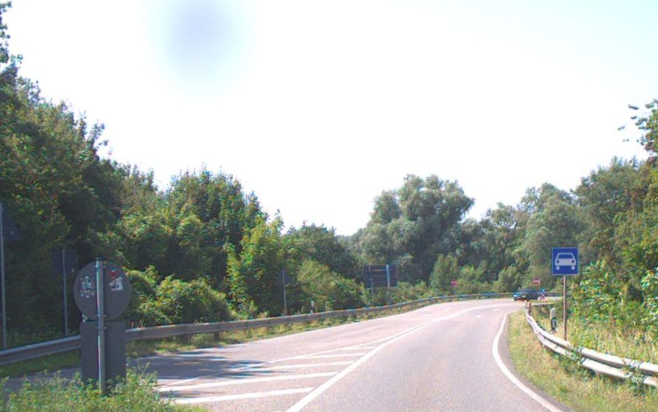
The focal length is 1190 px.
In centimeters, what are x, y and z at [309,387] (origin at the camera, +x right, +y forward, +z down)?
(-32, 1915, 279)

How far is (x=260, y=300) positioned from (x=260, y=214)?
8.65 metres

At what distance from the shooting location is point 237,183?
77.3m

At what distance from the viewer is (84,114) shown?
42667mm

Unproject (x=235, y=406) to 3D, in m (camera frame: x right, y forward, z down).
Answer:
(-1.24, 15.77, 2.54)

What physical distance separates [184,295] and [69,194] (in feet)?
48.2

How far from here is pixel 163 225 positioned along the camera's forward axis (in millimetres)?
70641

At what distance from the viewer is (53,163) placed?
37588 mm

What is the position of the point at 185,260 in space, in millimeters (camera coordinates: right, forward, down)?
(-7339, 61692, 2691)

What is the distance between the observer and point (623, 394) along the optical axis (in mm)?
17077

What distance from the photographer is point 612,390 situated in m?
17.9

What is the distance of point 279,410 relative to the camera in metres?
15.3

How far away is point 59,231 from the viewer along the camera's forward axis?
38.9m

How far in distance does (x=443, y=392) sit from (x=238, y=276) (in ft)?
162

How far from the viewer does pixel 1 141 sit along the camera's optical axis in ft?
114
